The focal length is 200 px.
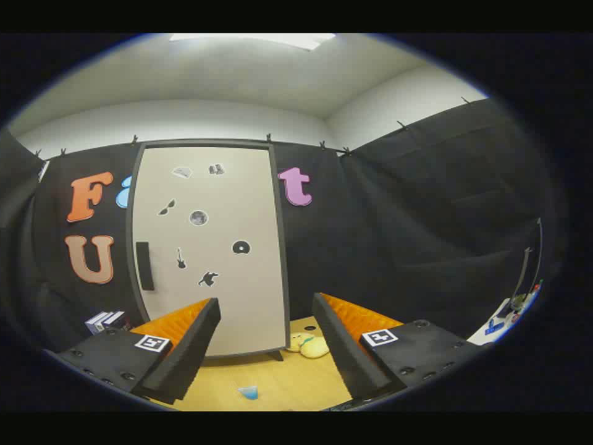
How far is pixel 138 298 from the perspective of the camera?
329 millimetres

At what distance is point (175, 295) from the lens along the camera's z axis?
0.37 meters

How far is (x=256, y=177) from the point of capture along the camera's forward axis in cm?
51.0

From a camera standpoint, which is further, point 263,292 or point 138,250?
point 263,292

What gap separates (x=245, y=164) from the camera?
501 mm

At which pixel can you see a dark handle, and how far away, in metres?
(144, 266), 0.337 metres

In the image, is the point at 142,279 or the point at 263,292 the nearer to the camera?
the point at 142,279

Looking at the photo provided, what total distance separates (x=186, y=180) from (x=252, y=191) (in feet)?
0.56

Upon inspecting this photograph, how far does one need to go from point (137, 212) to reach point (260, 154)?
1.192 ft

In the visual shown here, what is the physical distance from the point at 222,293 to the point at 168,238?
0.644 ft

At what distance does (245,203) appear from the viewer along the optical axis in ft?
1.59

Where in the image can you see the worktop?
(289, 380)

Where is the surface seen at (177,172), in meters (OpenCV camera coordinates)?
(-0.282, -0.146, 0.417)

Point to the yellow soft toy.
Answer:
(309, 346)

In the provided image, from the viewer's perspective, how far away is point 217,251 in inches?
17.21

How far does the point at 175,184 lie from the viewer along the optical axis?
411mm

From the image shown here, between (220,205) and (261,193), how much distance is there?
11.3cm

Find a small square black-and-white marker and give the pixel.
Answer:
[152, 343]

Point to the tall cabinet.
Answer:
[209,250]

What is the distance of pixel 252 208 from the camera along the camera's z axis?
0.49 metres

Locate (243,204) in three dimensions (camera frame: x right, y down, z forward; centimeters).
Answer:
(-12.8, -5.0, 48.3)
